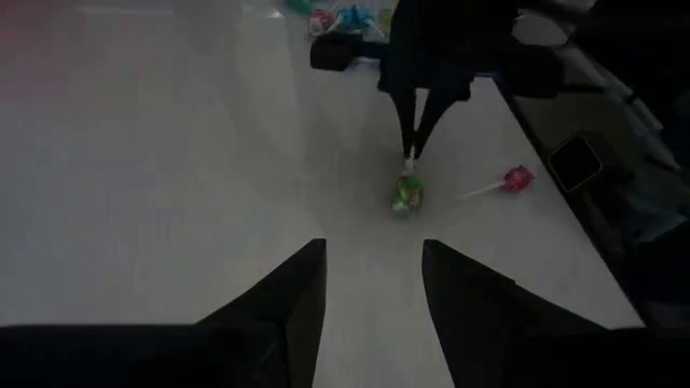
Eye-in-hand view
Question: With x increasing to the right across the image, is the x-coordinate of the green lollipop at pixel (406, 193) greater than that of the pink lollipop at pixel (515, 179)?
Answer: No.

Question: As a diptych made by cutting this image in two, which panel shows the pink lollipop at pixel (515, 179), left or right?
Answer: Right.

